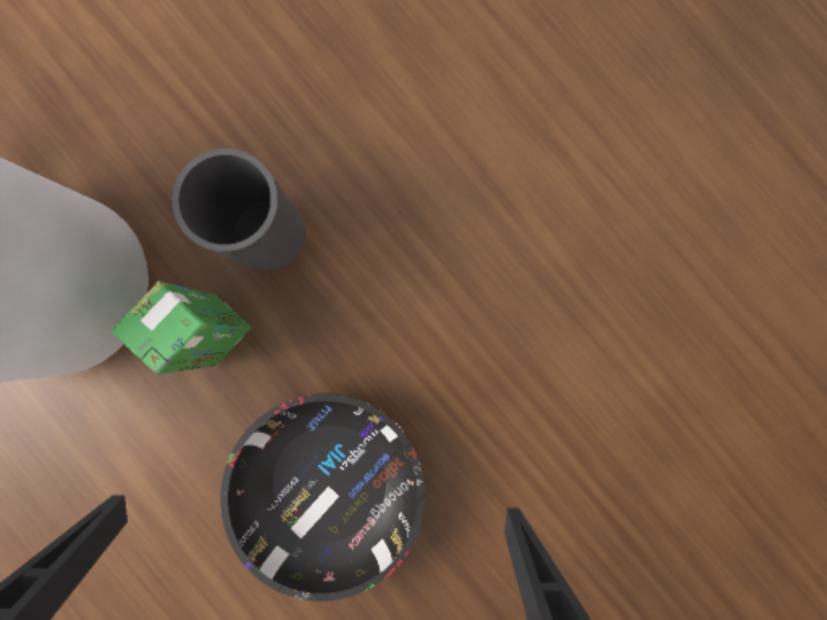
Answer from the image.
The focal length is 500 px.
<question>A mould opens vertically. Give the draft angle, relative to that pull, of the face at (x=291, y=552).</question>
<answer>around 47°</answer>
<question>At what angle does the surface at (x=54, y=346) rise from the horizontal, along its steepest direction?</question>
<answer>around 90°</answer>
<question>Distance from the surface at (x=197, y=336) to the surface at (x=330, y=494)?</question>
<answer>around 4 inches</answer>
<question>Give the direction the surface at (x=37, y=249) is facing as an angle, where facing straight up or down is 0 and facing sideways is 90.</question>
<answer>around 90°</answer>
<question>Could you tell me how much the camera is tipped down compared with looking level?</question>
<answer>around 86°</answer>
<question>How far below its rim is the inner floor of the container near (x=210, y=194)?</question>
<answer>around 2 inches</answer>
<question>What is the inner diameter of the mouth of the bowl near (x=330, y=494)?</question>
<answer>around 3 inches</answer>
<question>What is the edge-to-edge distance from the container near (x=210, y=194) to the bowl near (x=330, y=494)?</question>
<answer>around 2 inches</answer>
